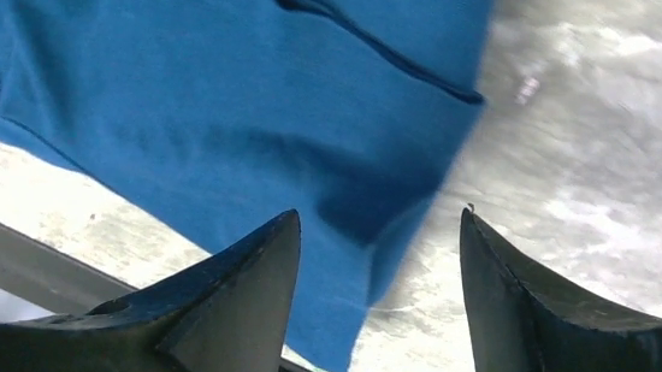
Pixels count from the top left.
The lateral offset of the navy cloth located at (x=242, y=51) from the gripper fingertips is 48 mm left.
Counting only the direction the gripper points, the navy cloth located at (x=242, y=51) is ahead of the jaw tips by 54 mm.
